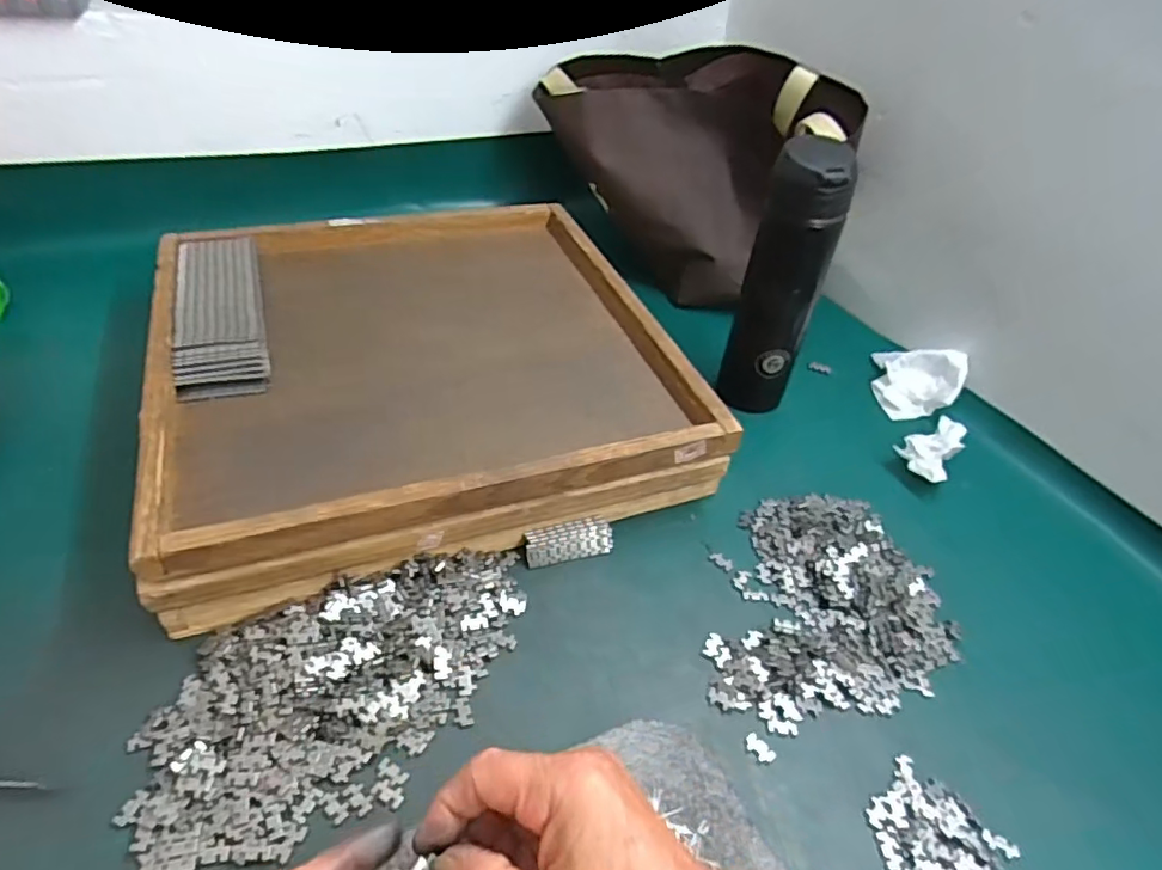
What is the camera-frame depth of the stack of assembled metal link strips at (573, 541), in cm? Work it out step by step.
Edge pixels: (523, 551), (613, 532)
Actual span parallel to the image plane ≈ 6.7 cm
Span in the image = sqrt((613 - 523)^2 + (551 - 532)^2) = 92 px
Focal length ≈ 680 px
Depth = focal length * actual span / span in the image = 680 * 6.7 / 92 = 49.5 cm
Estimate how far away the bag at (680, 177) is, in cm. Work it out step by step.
Edge pixels: (534, 101), (865, 101)
Actual span parallel to the image plane ≈ 37.1 cm
Span in the image = 865 - 534 = 331 px
Depth = focal length * actual span / span in the image = 680 * 37.1 / 331 = 76.2 cm
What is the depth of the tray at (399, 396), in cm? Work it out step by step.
Edge pixels: (129, 569), (727, 407)
Actual span parallel to the image plane ≈ 53.8 cm
Span in the image = sqrt((727 - 129)^2 + (569 - 407)^2) = 620 px
Depth = focal length * actual span / span in the image = 680 * 53.8 / 620 = 59.0 cm
